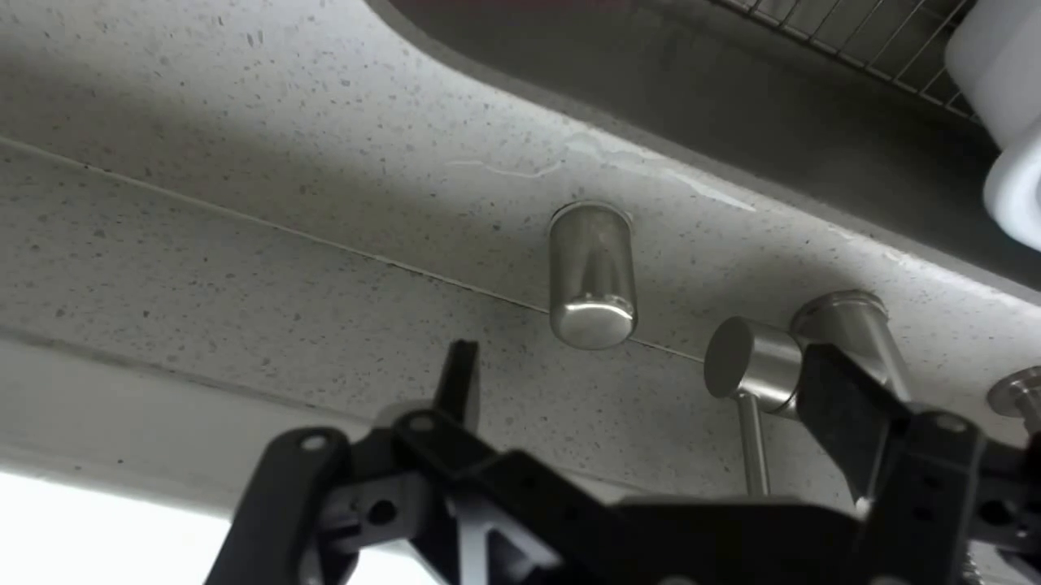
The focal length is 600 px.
What is the longest dimension of the steel cap @ (593, 277) (mm)? Roughly is fine.
Answer: 76
Tell me how wide the steel cap @ (593, 277) is. (in mm) Roughly is fine.
Answer: 40
How far is the thin lever @ (753, 442) located from the steel cap @ (593, 277) (mm)? Roughly is fine.
Answer: 110
